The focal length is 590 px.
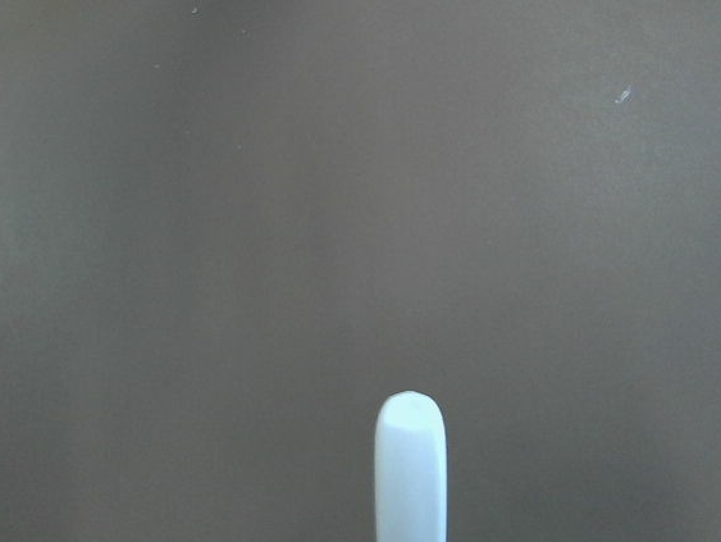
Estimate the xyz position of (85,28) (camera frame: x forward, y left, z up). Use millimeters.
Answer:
(399, 187, 165)

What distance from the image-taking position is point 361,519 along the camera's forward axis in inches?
9.84

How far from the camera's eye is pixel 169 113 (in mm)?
354

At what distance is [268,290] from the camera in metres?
0.297

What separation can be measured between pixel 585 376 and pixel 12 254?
31.9 centimetres

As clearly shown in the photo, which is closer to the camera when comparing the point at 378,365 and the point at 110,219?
the point at 378,365

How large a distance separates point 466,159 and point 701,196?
0.105 meters

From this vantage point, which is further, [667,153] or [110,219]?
[110,219]

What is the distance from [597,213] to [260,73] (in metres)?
0.204

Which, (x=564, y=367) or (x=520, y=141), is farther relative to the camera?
(x=520, y=141)

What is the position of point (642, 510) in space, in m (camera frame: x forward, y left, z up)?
(0.226, -0.107, -0.091)

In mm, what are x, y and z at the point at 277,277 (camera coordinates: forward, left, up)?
(299, 42, -3)

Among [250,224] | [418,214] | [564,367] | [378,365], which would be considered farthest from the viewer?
[250,224]

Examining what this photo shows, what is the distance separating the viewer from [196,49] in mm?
366

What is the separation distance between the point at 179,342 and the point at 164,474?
0.207ft

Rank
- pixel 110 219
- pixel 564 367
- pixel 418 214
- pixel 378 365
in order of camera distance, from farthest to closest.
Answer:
pixel 110 219, pixel 418 214, pixel 378 365, pixel 564 367

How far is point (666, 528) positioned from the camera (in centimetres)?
22.2

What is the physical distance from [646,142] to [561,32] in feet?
0.251

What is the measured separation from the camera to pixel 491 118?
0.980ft

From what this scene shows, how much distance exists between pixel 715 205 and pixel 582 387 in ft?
0.326

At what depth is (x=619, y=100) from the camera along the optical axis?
28.4 centimetres

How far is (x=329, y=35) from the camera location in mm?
343

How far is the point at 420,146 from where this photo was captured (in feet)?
0.996
